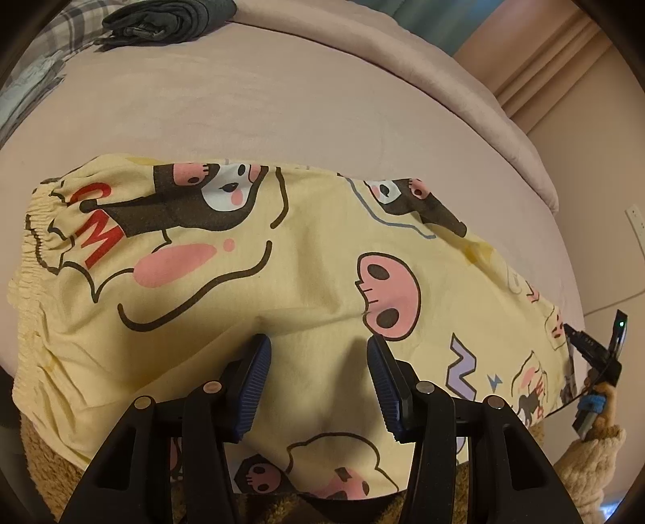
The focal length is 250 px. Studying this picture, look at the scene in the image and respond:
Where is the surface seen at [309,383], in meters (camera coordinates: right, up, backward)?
(-0.007, -0.052, -0.110)

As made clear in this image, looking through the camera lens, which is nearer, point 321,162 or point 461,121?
point 321,162

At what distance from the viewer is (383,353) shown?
0.10 m

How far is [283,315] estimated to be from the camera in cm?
11.4

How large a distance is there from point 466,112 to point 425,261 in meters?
0.58

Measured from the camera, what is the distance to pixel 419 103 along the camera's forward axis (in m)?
0.39

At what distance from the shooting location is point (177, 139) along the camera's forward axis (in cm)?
14.3

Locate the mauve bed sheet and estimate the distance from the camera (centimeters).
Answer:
(282,105), 20.5 centimeters

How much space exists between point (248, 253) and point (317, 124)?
165 mm

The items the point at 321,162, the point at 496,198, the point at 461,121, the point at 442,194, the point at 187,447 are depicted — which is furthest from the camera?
the point at 461,121

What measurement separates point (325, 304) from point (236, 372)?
0.06m

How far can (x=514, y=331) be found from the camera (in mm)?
203

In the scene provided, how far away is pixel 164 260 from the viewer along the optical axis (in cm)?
10.0

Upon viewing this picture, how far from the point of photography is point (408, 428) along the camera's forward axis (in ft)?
0.21

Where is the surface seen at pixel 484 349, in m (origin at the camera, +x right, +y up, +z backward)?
(0.141, -0.066, -0.175)

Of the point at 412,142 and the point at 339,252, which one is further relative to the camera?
the point at 412,142

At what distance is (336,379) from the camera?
0.12 meters

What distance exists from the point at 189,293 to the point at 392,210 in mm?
148
